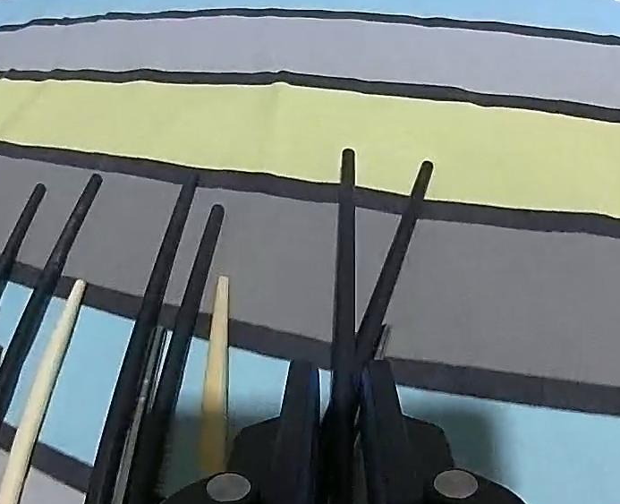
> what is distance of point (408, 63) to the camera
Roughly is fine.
202 millimeters
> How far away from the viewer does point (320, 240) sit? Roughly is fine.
158 millimeters
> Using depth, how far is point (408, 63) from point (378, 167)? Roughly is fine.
57 millimeters
